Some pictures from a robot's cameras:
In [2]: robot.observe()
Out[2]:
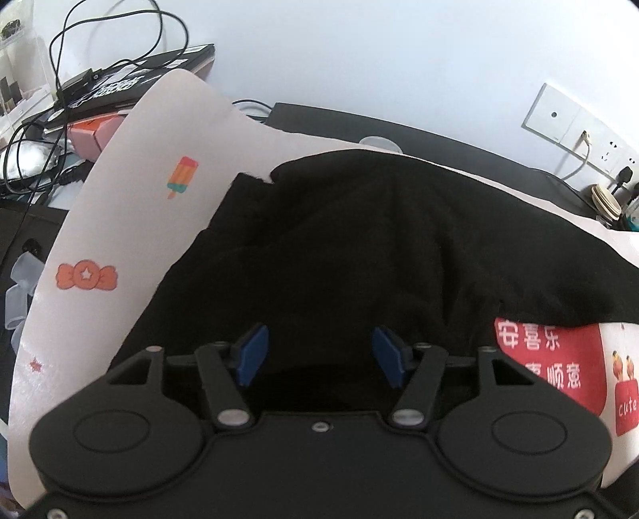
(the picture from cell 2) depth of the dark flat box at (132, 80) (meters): 0.292
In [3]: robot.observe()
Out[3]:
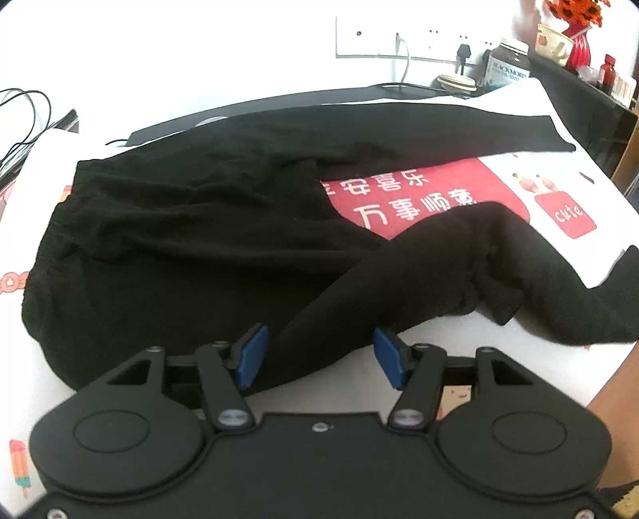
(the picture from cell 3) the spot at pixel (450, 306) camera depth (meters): 0.177
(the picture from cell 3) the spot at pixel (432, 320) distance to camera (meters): 0.183
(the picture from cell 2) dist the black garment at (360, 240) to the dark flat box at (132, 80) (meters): 0.373
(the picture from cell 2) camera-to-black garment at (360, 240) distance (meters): 0.260
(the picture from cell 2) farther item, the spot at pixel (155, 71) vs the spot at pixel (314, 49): spot at pixel (314, 49)
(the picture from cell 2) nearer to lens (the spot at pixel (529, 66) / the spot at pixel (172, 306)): spot at pixel (172, 306)
